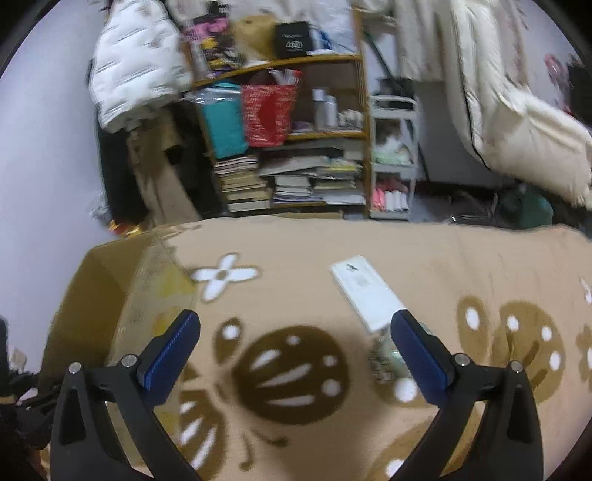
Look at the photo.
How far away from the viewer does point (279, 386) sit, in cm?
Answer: approx. 19.9 centimeters
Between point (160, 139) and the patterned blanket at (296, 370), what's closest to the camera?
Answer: the patterned blanket at (296, 370)
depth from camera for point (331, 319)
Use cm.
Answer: approx. 25.2 centimeters
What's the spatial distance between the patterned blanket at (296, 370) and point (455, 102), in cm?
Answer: approx. 87.8 centimeters
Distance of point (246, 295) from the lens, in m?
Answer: approx. 0.291 meters
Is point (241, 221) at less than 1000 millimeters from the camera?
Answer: yes
